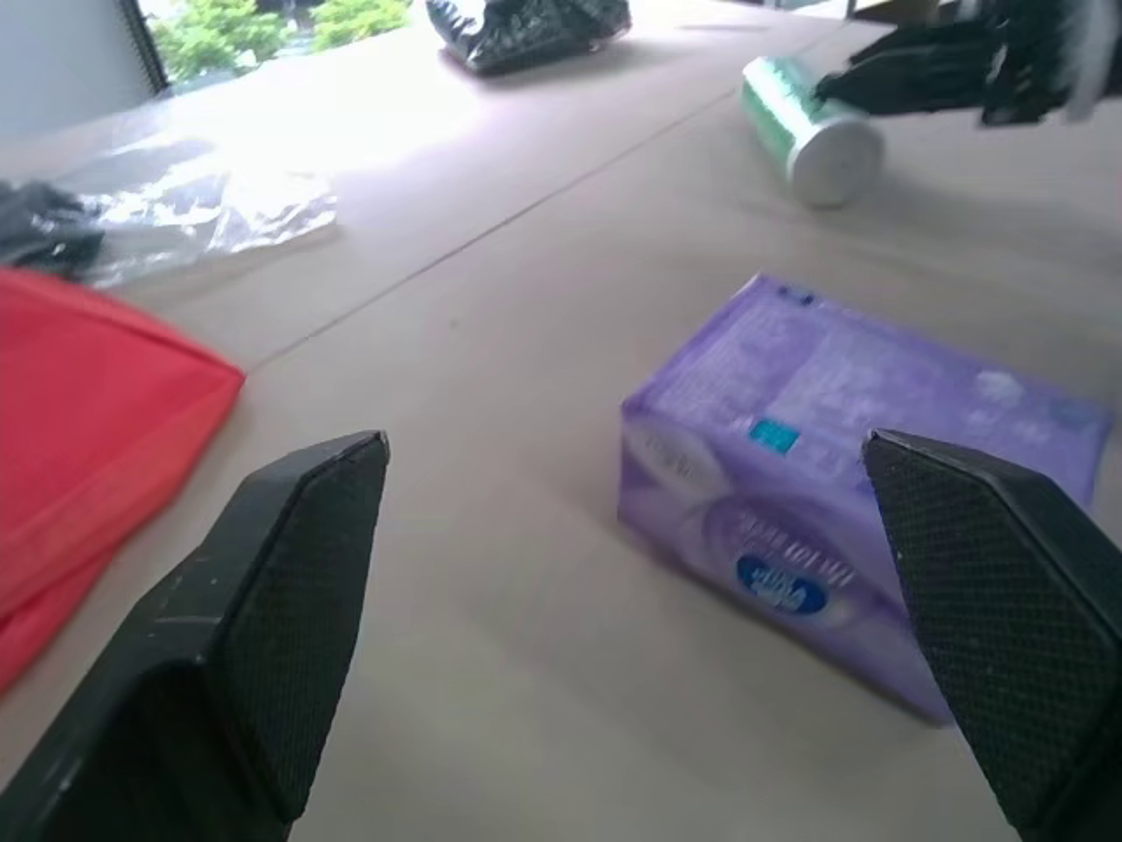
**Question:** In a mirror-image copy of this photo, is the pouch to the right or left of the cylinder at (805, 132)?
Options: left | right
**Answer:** right

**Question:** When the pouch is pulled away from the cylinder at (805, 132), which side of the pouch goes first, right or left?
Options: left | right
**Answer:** left

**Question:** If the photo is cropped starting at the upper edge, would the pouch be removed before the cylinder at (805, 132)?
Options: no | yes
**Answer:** no

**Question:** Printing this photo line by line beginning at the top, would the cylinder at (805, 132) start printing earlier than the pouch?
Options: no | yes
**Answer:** yes

